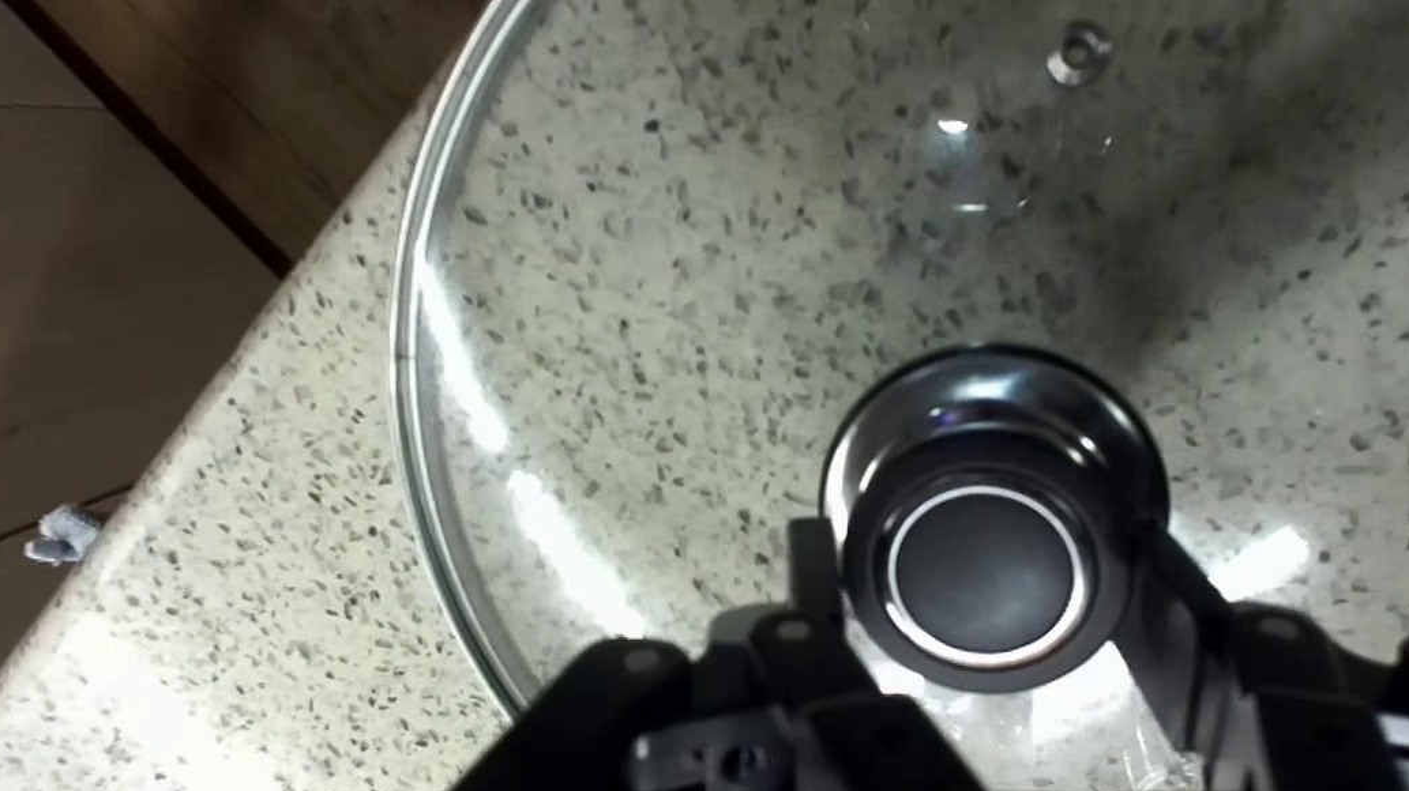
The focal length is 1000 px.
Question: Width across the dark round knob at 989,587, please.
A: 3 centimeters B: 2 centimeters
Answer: A

